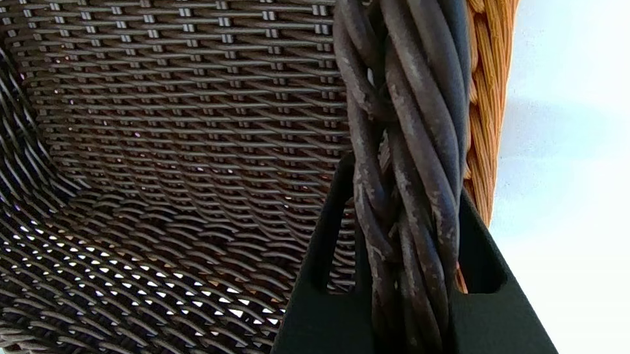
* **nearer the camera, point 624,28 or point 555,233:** point 624,28
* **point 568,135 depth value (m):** 0.222
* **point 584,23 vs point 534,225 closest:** point 584,23
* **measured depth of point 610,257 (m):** 0.241
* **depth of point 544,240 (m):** 0.256
